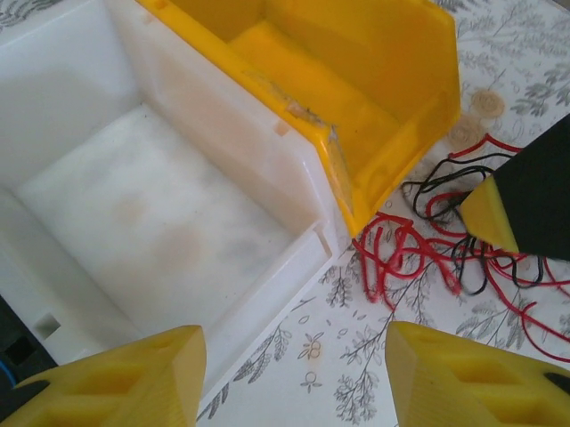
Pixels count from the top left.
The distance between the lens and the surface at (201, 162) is 8.9 inches.
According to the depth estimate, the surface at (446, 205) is 9.3 inches from the camera.
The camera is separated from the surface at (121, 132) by 9.0 inches.
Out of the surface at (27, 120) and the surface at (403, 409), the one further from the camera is the surface at (27, 120).
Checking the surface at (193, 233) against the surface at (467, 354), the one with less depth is the surface at (467, 354).
